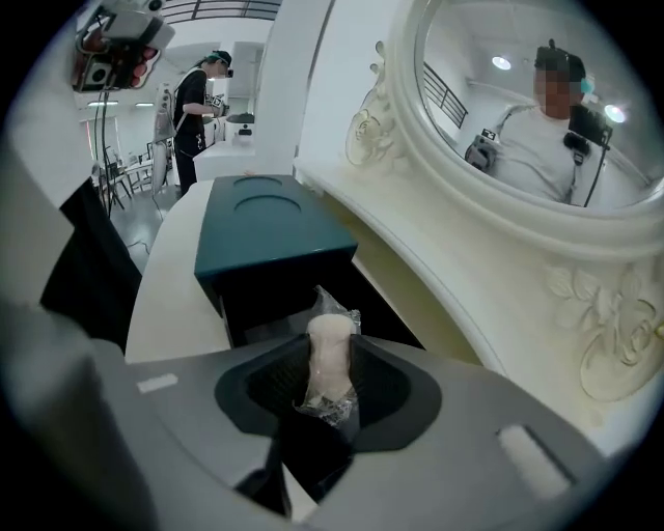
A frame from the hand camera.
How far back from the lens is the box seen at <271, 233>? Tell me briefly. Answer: Looks like 6.1 inches.
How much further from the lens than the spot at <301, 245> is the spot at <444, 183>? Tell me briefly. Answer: Just about 1.2 inches.
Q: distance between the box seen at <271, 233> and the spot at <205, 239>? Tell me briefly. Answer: Around 2.6 inches, point to point.
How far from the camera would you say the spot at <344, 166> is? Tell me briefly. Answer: Close to 13.6 inches.
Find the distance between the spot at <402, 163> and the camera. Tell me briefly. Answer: Somewhere near 9.2 inches.
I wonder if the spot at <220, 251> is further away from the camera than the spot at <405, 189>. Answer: nope
